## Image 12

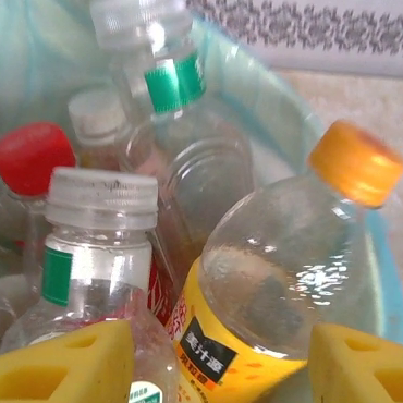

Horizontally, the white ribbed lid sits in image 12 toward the left.
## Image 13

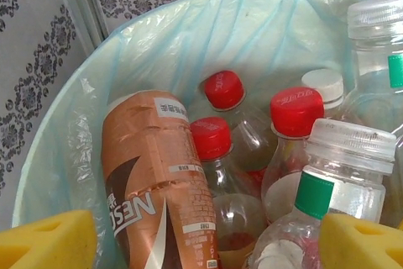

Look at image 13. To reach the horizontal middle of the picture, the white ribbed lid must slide left.
